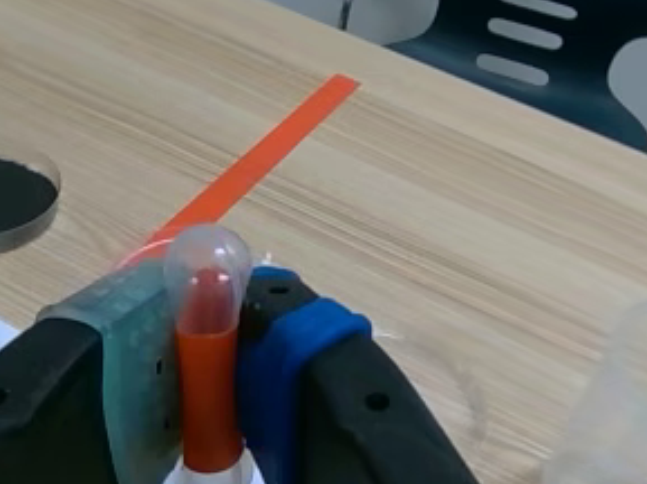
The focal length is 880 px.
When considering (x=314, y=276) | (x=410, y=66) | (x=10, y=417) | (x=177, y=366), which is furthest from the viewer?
(x=410, y=66)

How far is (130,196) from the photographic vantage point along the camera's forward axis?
19.20 inches

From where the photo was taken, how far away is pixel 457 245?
51.3cm

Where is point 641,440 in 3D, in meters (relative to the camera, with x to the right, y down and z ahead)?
(0.117, 0.073, 0.322)

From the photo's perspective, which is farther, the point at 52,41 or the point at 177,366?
the point at 52,41

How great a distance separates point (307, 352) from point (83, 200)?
1.322 ft

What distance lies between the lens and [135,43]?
2.010ft

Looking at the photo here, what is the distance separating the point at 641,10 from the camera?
1187 millimetres

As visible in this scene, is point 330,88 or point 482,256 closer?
point 482,256

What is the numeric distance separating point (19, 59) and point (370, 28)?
880 millimetres

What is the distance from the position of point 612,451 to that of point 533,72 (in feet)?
3.473

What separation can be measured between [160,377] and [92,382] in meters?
0.015

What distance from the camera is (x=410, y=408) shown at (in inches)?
3.39

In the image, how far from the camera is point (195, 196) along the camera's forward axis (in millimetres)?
499

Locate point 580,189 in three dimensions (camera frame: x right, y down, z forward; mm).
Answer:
(170, -34, 586)

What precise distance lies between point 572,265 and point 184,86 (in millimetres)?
272

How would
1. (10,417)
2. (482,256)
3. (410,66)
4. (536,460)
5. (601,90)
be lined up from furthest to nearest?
1. (601,90)
2. (410,66)
3. (482,256)
4. (536,460)
5. (10,417)

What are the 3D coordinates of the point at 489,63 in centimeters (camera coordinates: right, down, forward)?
(24.5, -26.3, 131.9)

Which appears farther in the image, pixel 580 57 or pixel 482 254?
pixel 580 57

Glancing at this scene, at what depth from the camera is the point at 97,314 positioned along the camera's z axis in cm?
9.6

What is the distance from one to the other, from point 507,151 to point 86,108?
27.9 cm

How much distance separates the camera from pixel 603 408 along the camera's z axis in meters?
0.337

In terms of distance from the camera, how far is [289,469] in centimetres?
9.9
